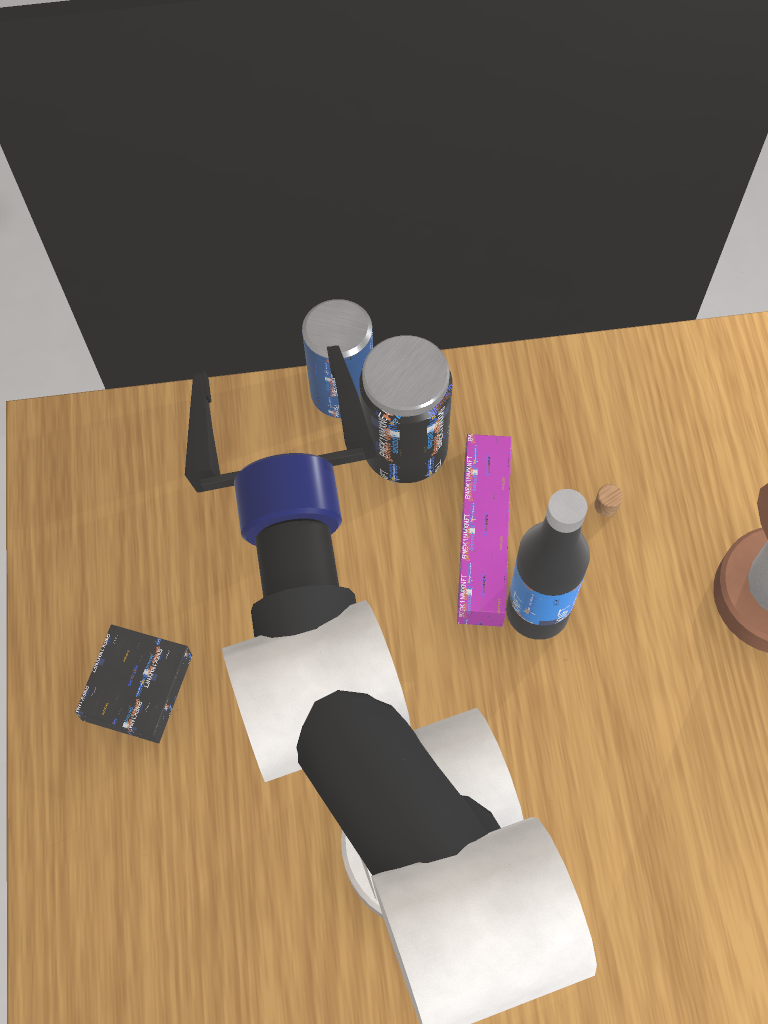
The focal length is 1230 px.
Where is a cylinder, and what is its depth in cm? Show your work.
Pixel: (608, 500)
Edge pixels: (603, 515), (613, 485)
Apparent size = sqrt((613 - 603)^2 + (515 - 485)^2) = 32 px
Real size: about 3.1 cm
Depth = focal length * real size / apparent size = 1230 * 3.1 / 32 = 119.2 cm
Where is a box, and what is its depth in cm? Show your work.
Pixel: (134, 683)
Edge pixels: (116, 730), (151, 636)
Apparent size = sqrt((151 - 116)^2 + (730 - 636)^2) = 100 px
Real size: about 8.9 cm
Depth = focal length * real size / apparent size = 1230 * 8.9 / 100 = 109.5 cm
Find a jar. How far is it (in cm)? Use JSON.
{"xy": [407, 407], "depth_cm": 108.8}
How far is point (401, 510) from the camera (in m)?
1.21
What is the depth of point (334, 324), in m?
1.16
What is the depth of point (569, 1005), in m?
1.02
